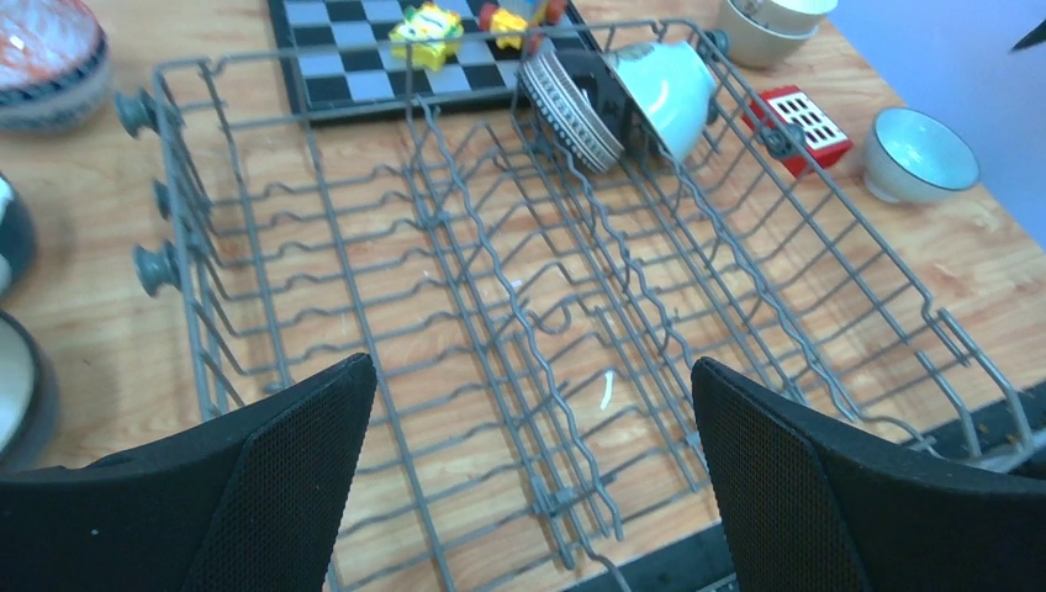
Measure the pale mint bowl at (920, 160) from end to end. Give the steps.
Real size ≈ 11.0 cm
Endpoints: (865, 155), (975, 155)
Apparent size = 975 - 865 = 110 px
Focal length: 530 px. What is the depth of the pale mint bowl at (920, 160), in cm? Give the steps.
Distance = focal length · real size / apparent size = 530 · 11.0 / 110 = 53.0 cm
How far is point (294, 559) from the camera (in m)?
0.101
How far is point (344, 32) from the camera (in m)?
0.499
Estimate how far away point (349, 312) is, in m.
0.379
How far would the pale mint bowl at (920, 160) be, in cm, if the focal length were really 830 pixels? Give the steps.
Distance = focal length · real size / apparent size = 830 · 11.0 / 110 = 83.0 cm
